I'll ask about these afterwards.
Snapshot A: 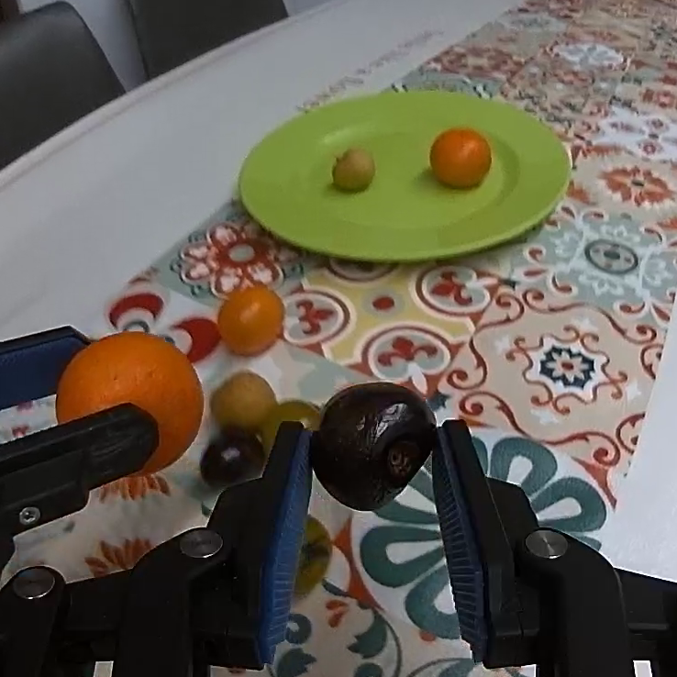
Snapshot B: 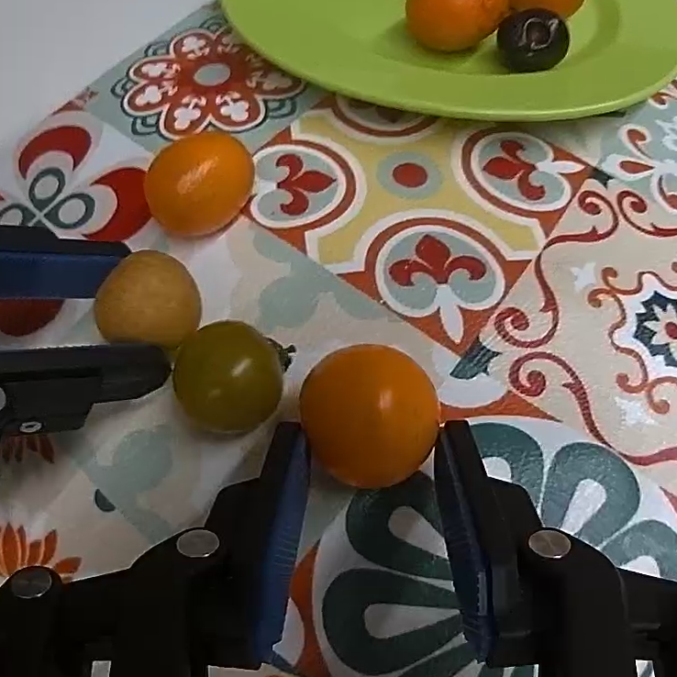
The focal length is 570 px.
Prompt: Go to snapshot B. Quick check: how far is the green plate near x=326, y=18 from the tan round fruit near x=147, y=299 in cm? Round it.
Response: approximately 16 centimeters

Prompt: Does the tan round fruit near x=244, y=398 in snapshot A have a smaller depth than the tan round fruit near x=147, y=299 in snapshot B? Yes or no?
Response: no

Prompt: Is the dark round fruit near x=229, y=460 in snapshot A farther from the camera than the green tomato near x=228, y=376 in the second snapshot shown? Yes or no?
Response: yes

